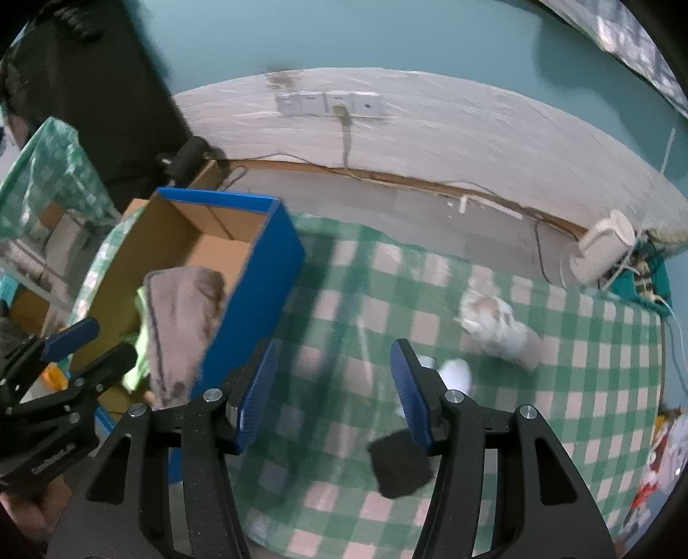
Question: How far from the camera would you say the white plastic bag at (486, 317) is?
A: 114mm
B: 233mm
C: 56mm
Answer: B

